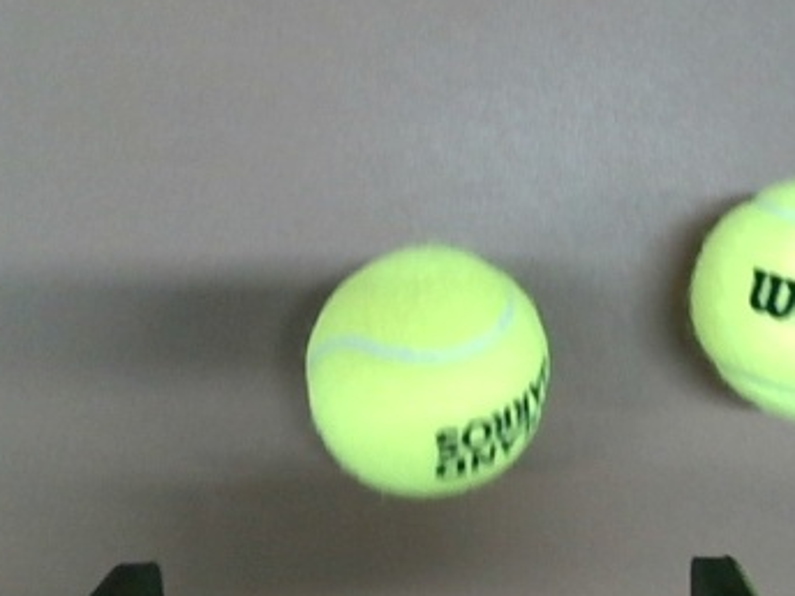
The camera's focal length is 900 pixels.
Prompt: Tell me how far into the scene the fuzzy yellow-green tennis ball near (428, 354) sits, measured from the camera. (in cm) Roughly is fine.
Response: 22 cm

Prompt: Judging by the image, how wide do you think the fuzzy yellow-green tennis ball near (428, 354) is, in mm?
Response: 63 mm

